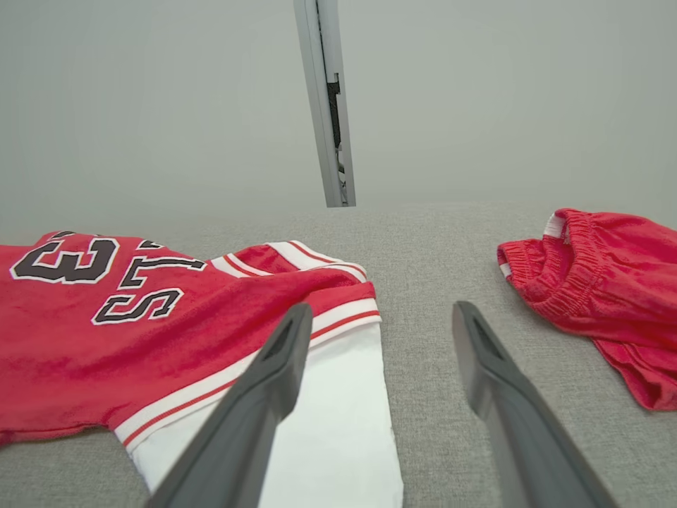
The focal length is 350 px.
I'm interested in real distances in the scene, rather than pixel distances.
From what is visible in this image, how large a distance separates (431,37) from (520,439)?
692 mm

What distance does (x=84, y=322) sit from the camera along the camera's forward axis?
247 mm

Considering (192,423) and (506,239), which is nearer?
(192,423)

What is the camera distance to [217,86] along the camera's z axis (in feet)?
2.211

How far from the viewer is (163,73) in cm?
67.1

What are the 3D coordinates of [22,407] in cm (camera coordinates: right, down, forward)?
(-17.9, 8.7, 20.3)

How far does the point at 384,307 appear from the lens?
25.6 centimetres

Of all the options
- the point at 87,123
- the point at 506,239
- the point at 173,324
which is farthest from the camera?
the point at 87,123

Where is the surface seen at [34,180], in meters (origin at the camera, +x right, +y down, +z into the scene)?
(-0.639, -0.152, 0.796)

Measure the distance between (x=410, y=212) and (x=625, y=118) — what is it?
0.535 m

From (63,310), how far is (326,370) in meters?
0.193

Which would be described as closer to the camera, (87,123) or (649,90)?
(649,90)

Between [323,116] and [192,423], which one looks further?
[323,116]

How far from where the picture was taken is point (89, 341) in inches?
9.21

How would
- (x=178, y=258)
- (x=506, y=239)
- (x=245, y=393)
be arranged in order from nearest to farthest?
(x=245, y=393)
(x=178, y=258)
(x=506, y=239)

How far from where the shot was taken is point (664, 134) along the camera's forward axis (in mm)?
620

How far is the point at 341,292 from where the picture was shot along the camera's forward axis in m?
0.230

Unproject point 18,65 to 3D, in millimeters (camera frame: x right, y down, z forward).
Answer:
(-576, -339, 684)

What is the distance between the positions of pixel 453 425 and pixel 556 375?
7.4cm

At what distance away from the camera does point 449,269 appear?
0.961 feet

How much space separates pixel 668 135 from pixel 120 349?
3.035 ft

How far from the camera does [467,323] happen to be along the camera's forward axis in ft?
0.301

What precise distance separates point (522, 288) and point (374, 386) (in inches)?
4.77
